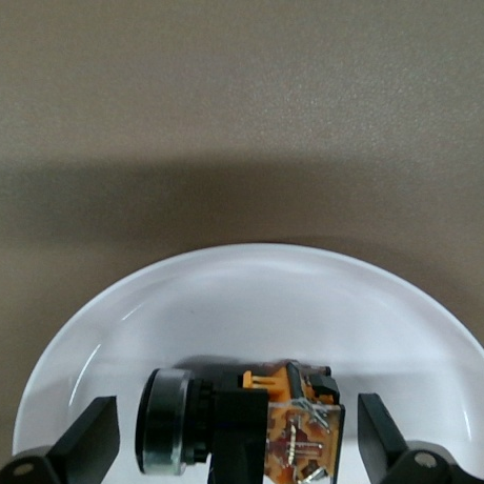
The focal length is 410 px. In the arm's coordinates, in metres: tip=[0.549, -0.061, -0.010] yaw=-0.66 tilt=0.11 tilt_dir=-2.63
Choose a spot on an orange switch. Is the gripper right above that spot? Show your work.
Orange switch: at (242, 431)
Where the gripper would land: (237, 402)
Error right in the picture ≈ 0.004 m
Error up in the picture ≈ 0.009 m, after correcting for the viewing angle (in raw pixels, the point is below the landing spot)
Picture right, in the arm's axes = (cos(yaw), sin(yaw)) = (cos(-0.66), sin(-0.66)) = (0.790, -0.613)
Picture up, in the arm's axes = (-sin(yaw), cos(yaw)) = (0.613, 0.790)
Move = error right · picture right + error up · picture up = 0.004 · (0.790, -0.613) + 0.009 · (0.613, 0.790) = (0.009, 0.005) m
Goal = tip + move = (0.549, -0.061) + (0.009, 0.005) = (0.558, -0.056) m
Length of the move = √(0.009² + 0.005²) = 0.010 m
Lined up (within 0.02 m)? 0.010 < 0.02, so yes
